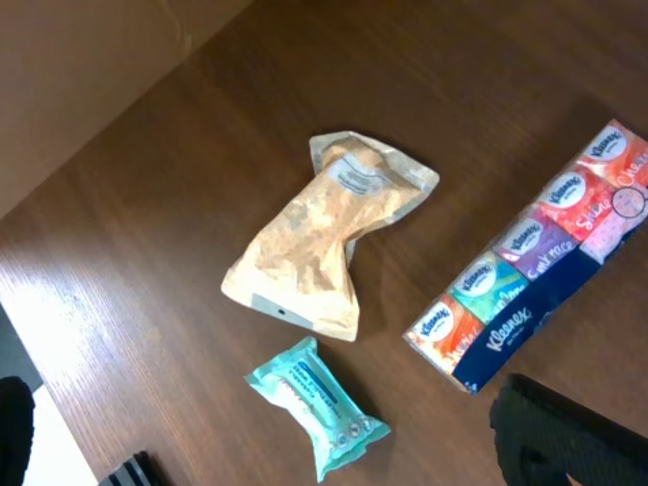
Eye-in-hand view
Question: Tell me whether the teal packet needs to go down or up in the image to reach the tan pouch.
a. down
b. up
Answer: b. up

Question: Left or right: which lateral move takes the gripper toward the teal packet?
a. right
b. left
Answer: a. right

